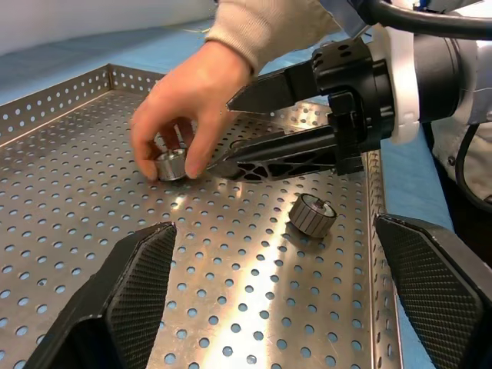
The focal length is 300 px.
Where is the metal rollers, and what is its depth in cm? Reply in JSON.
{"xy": [171, 165], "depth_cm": 27.9}
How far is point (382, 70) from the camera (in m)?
0.147
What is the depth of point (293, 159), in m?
0.175
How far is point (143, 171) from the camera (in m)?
0.279
